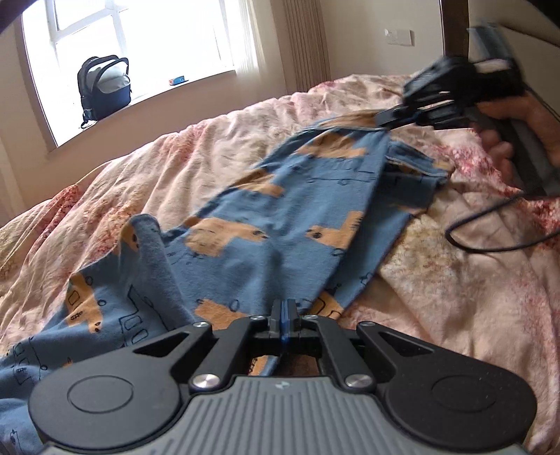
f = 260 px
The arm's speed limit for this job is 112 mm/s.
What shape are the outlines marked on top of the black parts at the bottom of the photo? Round
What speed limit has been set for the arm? The arm's speed limit is 112 mm/s.
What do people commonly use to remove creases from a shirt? An iron
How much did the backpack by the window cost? The photo can't show what the backpack cost.
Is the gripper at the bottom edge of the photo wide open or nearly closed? Nearly closed
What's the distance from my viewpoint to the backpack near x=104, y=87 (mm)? 1105 millimeters
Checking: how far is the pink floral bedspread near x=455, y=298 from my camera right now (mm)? 169 millimeters
